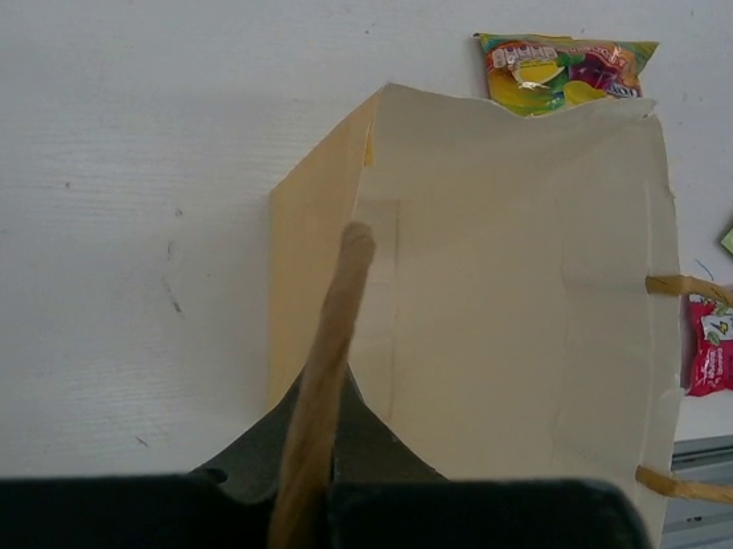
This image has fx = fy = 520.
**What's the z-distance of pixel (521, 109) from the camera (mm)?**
Maybe 330 mm.

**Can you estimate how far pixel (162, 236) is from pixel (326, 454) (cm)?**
They're about 24.6 cm apart.

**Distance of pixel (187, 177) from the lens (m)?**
0.299 m from the camera.

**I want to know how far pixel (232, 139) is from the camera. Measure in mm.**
It's 306 mm away.

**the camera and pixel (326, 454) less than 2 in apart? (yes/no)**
No.

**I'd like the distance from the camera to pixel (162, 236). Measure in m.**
0.296 m.

